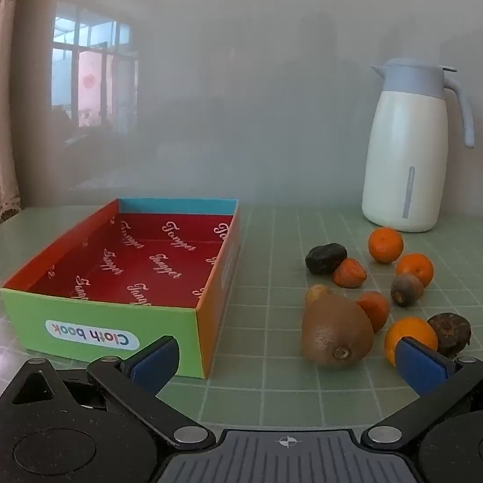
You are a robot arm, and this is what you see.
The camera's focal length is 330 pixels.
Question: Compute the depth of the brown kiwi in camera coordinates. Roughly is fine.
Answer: 213 mm

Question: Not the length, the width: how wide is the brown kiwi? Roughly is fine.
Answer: 51 mm

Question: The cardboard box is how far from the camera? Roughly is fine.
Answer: 192 mm

